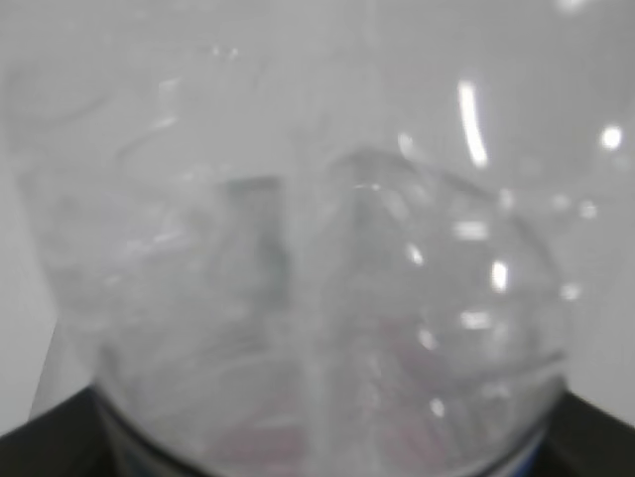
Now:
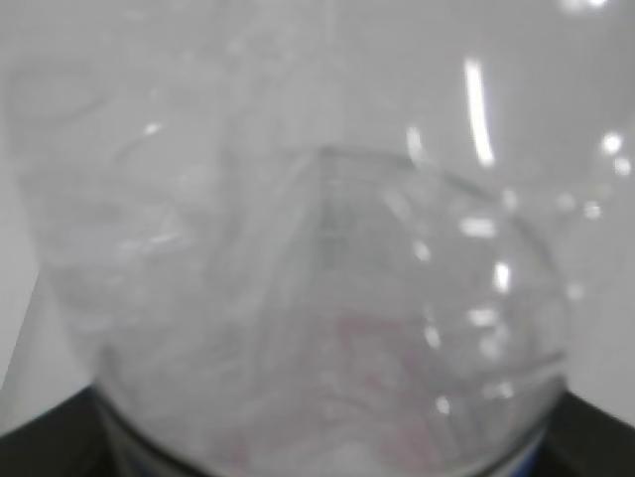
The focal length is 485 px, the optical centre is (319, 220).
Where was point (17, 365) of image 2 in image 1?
[56, 341]
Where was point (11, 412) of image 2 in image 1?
[51, 387]
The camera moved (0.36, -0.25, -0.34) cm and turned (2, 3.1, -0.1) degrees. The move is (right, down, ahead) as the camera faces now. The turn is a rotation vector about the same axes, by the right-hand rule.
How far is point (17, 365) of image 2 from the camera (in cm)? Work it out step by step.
In image 1: (56, 341)
Lens distortion: small
Corrected for the turn = (56, 341) rotated by (-2, -3.1, 0.1) degrees = (18, 363)
Shift in y = 363 − 365 = -2 px, too small to triangulate
Depth by eye ≈ 39.5 cm
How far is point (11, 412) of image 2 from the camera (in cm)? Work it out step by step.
In image 1: (51, 387)
Lens distortion: small
Corrected for the turn = (51, 387) rotated by (-2, -3.1, 0.1) degrees = (12, 411)
Shift in x = 12 − 11 = 1 px, too small to triangulate
Depth by eye ≈ 37.3 cm
